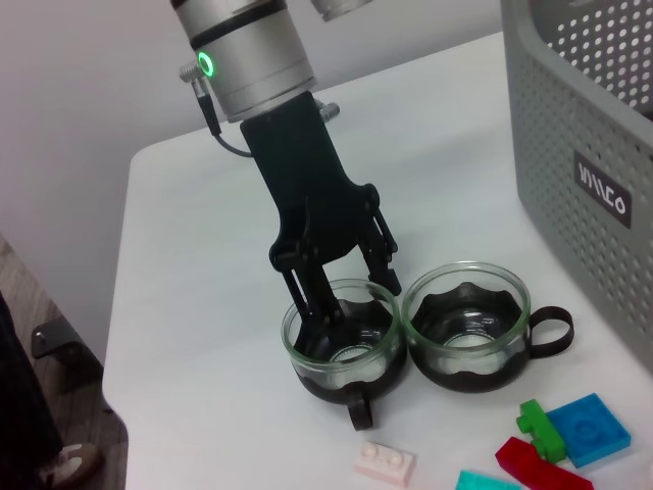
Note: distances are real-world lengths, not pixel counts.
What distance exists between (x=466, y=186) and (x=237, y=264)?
20.5 centimetres

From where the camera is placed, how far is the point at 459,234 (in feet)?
1.576

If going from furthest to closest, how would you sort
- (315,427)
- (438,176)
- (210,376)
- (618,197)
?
(438,176) → (210,376) → (315,427) → (618,197)

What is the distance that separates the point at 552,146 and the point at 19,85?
583 millimetres

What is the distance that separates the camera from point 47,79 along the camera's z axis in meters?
0.690

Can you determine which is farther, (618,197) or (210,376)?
(210,376)

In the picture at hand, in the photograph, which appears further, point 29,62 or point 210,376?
point 29,62

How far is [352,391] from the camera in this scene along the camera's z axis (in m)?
0.364

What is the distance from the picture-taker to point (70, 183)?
770 mm

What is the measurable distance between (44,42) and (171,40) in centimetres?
13.2

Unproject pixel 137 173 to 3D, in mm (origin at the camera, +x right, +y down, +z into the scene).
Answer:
(-218, -85, 693)

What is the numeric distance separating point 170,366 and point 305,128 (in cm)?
21.4

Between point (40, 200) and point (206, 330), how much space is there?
423 millimetres

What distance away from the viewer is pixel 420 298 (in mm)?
393

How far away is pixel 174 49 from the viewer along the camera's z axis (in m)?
0.691

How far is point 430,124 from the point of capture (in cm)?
61.3

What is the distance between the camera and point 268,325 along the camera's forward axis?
1.507ft

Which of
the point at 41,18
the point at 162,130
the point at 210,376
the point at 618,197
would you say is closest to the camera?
the point at 618,197

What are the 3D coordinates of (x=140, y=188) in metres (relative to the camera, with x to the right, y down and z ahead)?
(-0.206, -0.065, 0.665)

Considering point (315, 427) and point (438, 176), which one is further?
point (438, 176)

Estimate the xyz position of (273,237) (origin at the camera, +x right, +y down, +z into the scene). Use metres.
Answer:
(-0.051, -0.010, 0.539)

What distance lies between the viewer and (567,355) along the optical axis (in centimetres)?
37.4

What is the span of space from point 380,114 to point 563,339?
1.149ft
